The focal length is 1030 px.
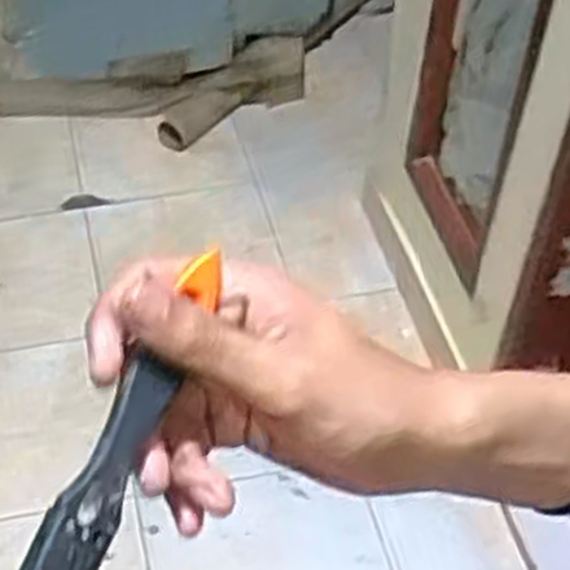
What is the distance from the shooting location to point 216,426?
0.40 m

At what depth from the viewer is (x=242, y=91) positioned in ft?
9.13

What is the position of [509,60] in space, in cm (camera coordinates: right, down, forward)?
(39.6, -39.8, 191.9)

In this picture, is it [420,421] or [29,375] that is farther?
[29,375]

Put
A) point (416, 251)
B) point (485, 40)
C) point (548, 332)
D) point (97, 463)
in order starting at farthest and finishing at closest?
point (416, 251) > point (485, 40) > point (548, 332) > point (97, 463)

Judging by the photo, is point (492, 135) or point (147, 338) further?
point (492, 135)

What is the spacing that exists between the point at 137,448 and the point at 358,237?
214.6 centimetres

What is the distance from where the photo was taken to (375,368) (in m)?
0.37

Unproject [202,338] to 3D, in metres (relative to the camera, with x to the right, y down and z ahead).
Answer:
(-0.028, 0.018, 0.346)

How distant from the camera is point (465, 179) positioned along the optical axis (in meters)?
2.09

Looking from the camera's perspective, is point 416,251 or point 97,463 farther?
point 416,251

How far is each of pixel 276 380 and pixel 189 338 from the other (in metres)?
0.03

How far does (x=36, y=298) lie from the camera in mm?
2259

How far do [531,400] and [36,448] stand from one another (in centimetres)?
166.3

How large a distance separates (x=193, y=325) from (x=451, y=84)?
178.3 centimetres

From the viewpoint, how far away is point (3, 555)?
1.72 meters

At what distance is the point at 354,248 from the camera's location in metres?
2.46

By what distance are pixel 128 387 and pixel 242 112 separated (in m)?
2.50

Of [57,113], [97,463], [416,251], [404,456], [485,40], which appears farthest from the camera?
[57,113]

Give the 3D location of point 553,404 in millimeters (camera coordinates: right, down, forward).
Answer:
(104, 47, 410)

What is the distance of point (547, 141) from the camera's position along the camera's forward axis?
1625 millimetres

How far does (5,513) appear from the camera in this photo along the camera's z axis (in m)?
1.83

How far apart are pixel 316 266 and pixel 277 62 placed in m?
0.76
